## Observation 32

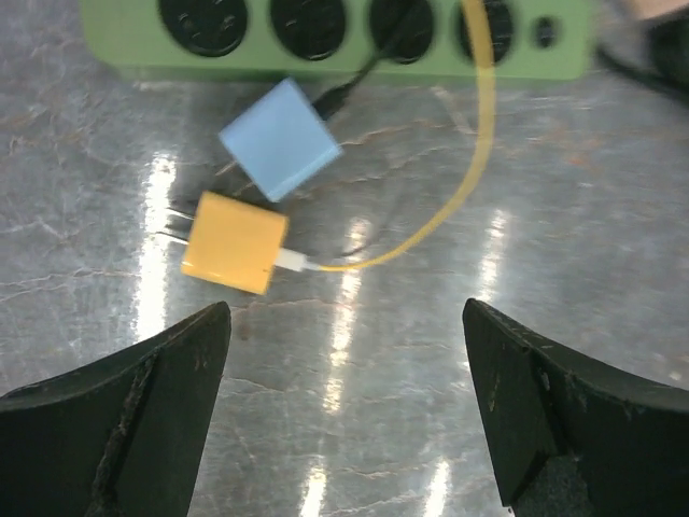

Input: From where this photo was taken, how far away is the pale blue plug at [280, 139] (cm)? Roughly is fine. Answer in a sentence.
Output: The z-distance from the camera to the pale blue plug at [280, 139] is 19 centimeters.
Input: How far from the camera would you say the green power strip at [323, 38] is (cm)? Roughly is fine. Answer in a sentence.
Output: The estimated depth of the green power strip at [323, 38] from the camera is 19 centimeters.
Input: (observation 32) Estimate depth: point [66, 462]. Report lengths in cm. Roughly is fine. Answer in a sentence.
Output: Relative to the camera, point [66, 462] sits at a depth of 6 centimeters.
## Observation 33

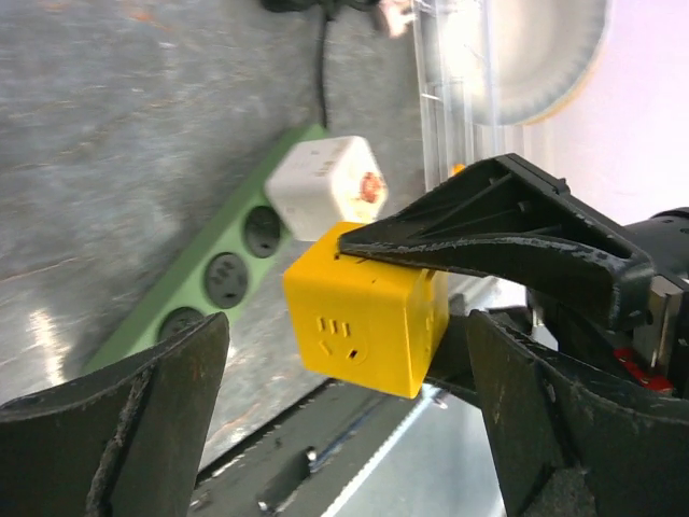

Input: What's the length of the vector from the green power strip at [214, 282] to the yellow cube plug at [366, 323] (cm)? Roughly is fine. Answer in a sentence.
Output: Measured point to point, the green power strip at [214, 282] and the yellow cube plug at [366, 323] are 13 centimeters apart.
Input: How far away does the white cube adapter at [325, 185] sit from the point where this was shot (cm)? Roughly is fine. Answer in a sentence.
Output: The white cube adapter at [325, 185] sits 26 centimeters from the camera.
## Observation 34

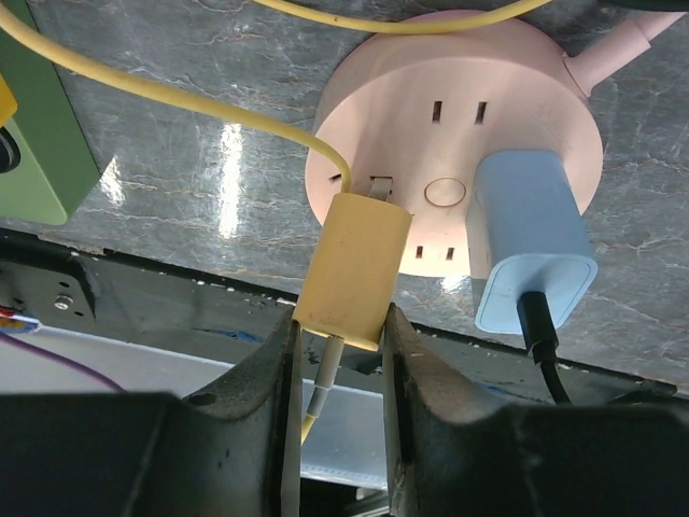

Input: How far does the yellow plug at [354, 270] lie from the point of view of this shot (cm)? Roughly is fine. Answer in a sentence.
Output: From the viewpoint of this photo, the yellow plug at [354, 270] is 12 centimeters away.
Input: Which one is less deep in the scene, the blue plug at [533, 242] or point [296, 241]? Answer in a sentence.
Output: In the comparison between the blue plug at [533, 242] and point [296, 241], the closer to the camera is the blue plug at [533, 242].
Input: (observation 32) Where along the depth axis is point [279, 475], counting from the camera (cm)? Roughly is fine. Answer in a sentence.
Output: The estimated depth of point [279, 475] from the camera is 27 centimeters.
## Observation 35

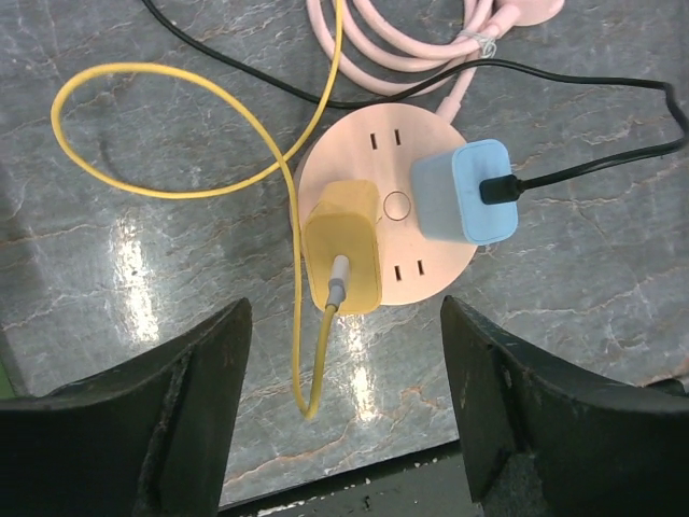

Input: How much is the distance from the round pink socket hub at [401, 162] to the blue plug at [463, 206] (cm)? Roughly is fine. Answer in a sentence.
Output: Taking depth into account, the round pink socket hub at [401, 162] and the blue plug at [463, 206] are 5 centimeters apart.
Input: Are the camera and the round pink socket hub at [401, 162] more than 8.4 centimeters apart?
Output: Yep.
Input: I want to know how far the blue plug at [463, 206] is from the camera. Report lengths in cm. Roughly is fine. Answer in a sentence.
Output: The blue plug at [463, 206] sits 17 centimeters from the camera.
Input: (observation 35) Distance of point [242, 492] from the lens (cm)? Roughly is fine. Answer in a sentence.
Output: Point [242, 492] lies at roughly 23 centimeters from the camera.
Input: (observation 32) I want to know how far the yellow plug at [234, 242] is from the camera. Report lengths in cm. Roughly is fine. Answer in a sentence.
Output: The yellow plug at [234, 242] appears at a camera distance of 20 centimeters.
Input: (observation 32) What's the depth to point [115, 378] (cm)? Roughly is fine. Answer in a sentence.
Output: The image puts point [115, 378] at a depth of 8 centimeters.
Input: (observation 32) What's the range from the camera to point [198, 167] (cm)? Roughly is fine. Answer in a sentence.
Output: Point [198, 167] sits 22 centimeters from the camera.
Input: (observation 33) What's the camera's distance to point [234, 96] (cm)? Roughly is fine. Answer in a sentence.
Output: From where the picture was taken, point [234, 96] is about 31 centimeters away.
